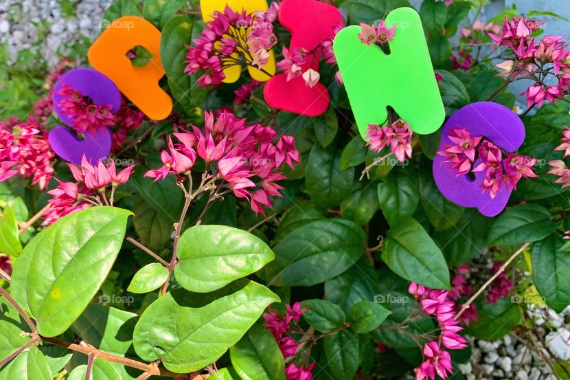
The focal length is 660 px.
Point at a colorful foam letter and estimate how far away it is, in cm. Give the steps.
Pixel: (391, 75)
Opposite edges: (358, 26), (427, 133)
Size in pixels = √((427 − 358)² + (133 − 26)²) = 127 px
Actual size ≈ 7.7 cm
Distance from the camera = focal length × actual size ÷ size in pixels = 660 × 7.7 ÷ 127 = 40.0 cm
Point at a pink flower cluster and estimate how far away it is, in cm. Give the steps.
Pixel: (233, 157)
Opposite edges: (167, 144), (292, 166)
Size in pixels = √((292 − 167)² + (166 − 144)²) = 127 px
Actual size ≈ 7.6 cm
Distance from the camera = focal length × actual size ÷ size in pixels = 660 × 7.6 ÷ 127 = 39.5 cm
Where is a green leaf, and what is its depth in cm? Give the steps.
Pixel: (199, 324)
Opposite edges: (136, 349), (276, 295)
Size in pixels = √((276 − 136)² + (349 − 295)²) = 150 px
Actual size ≈ 8.2 cm
Distance from the camera = focal length × actual size ÷ size in pixels = 660 × 8.2 ÷ 150 = 36.1 cm
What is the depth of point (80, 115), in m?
0.48
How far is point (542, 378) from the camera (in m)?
0.56
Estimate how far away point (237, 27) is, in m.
0.44
